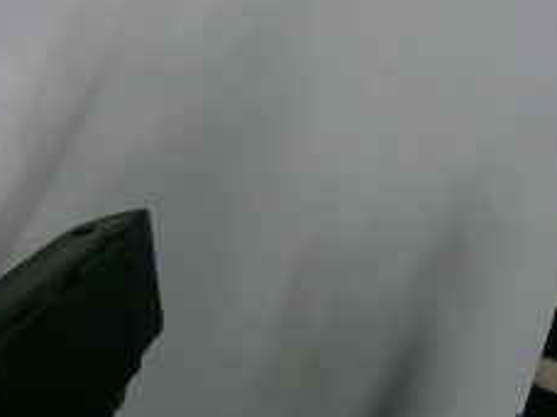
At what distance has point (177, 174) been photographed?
0.507ft

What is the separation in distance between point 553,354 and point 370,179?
0.123 metres

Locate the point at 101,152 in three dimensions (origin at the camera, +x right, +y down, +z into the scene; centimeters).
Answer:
(-4.8, -1.5, 15.6)

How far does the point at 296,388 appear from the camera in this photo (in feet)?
0.476

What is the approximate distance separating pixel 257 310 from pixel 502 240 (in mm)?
74

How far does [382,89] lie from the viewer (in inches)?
6.19

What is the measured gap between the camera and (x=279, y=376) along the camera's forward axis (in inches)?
5.74

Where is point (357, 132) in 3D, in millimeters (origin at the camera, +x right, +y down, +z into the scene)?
(24, -22, 155)

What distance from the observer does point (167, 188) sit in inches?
6.06

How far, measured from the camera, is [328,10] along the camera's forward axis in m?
0.161

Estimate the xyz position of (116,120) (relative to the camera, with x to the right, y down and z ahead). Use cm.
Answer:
(-4.4, -2.4, 15.7)

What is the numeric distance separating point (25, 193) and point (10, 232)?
0.011 meters

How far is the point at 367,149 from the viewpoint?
0.155 metres

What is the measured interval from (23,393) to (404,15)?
0.142 meters

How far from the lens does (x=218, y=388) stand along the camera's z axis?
146 millimetres

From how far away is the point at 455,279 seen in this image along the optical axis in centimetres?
14.9

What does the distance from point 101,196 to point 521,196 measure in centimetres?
12.1

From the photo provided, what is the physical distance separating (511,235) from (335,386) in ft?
0.223
